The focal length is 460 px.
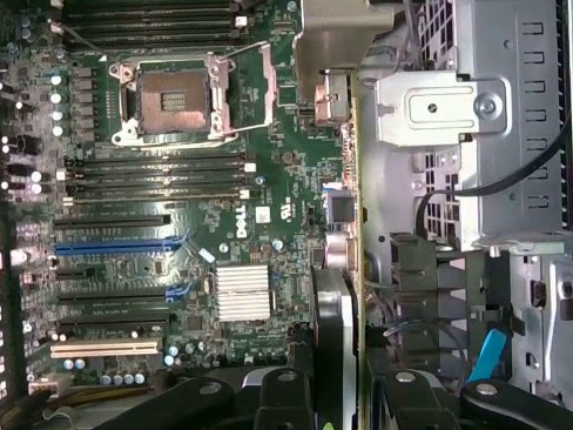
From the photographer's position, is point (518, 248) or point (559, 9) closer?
point (518, 248)

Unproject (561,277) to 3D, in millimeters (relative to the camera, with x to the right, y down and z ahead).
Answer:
(164, 37, 265)

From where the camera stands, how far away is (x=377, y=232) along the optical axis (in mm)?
395

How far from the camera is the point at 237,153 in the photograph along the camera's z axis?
1.236 ft

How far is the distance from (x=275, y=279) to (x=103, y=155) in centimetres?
17.3

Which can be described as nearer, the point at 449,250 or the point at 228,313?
the point at 449,250

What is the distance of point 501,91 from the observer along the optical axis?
29.3cm

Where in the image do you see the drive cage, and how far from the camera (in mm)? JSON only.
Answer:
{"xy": [501, 94], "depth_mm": 293}

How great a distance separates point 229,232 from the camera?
0.38 meters

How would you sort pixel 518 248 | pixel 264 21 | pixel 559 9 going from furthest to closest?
pixel 264 21
pixel 559 9
pixel 518 248

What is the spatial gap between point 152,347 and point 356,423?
285 mm

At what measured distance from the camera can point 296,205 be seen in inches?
15.03

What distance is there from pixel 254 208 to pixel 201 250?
5.6 centimetres

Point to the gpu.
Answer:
(343, 271)

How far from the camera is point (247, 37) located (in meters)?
0.38

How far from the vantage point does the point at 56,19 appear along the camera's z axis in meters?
0.36

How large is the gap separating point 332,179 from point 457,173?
0.353ft

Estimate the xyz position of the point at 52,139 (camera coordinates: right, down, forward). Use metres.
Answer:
(-0.191, -0.062, 0.385)

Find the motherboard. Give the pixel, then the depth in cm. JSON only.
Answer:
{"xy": [174, 177], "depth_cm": 38.1}

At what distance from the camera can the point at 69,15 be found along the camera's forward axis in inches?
14.75
